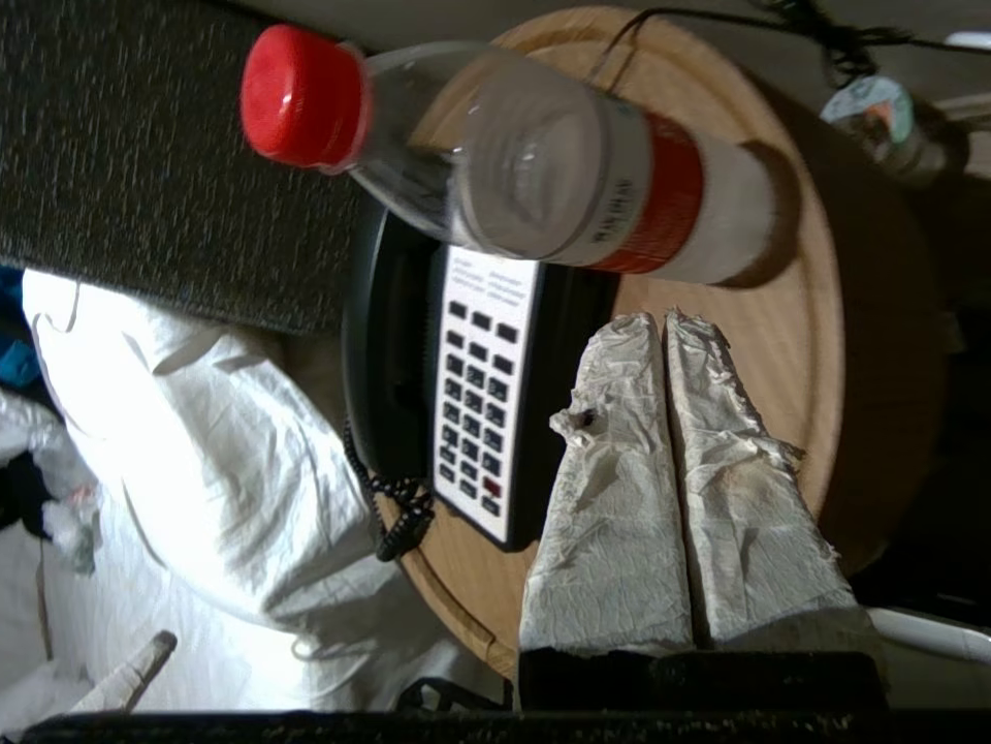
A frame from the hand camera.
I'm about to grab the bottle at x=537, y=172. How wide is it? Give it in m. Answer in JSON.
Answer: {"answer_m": 0.060}
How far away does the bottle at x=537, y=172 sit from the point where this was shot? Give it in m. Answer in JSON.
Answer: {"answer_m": 0.199}
